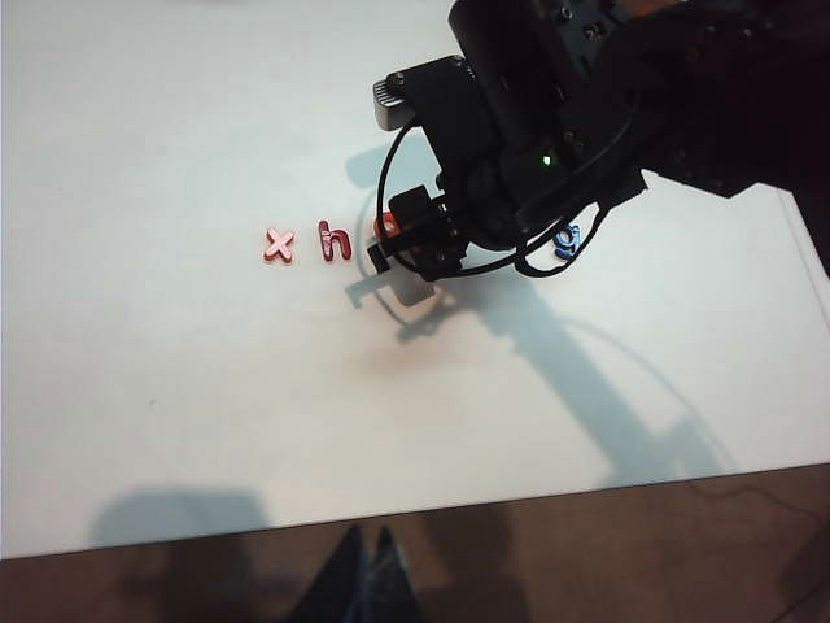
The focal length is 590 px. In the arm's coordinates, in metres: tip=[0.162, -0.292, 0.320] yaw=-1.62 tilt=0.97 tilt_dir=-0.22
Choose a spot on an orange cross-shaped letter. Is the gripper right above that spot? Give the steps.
Orange cross-shaped letter: at (279, 243)
Where the gripper would land: (265, 586)
Gap right in the picture ≈ -0.033 m (measured parallel to the ground, though from here the point appears right of the landing spot)
Gap up in the picture ≈ 0.223 m
Picture right, in the arm's axes = (cos(yaw), sin(yaw)) = (cos(-1.62), sin(-1.62)) = (-0.049, -0.999)
Picture up, in the arm's axes = (-sin(yaw), cos(yaw)) = (0.999, -0.049)
Move = gap right × picture right + gap up × picture up = -0.033 × (-0.049, -0.999) + 0.223 × (0.999, -0.049) = (0.224, 0.022) m
Target = tip + move = (0.162, -0.292) + (0.224, 0.022) = (0.386, -0.270) m
Length of the move = √(0.224² + 0.022²) = 0.225 m
Lined up (within 0.02 m)? 0.225 ≥ 0.02, so no
